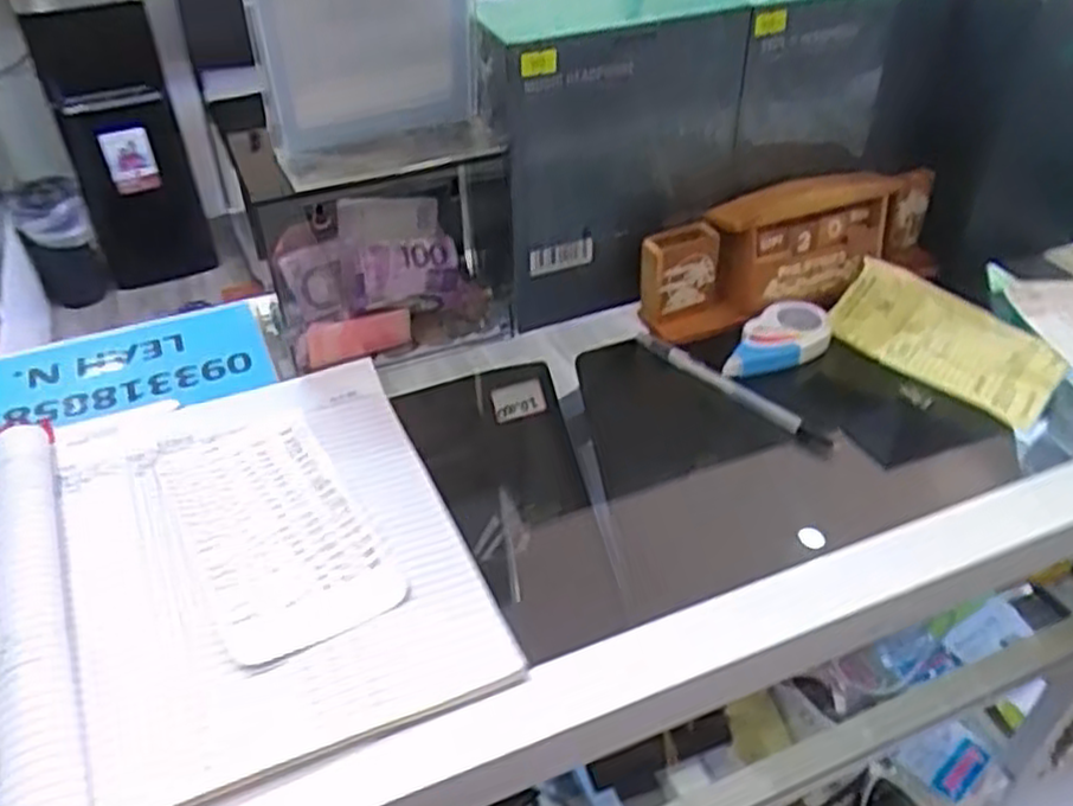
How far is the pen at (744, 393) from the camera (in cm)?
56.0
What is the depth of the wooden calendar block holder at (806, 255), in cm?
61.4
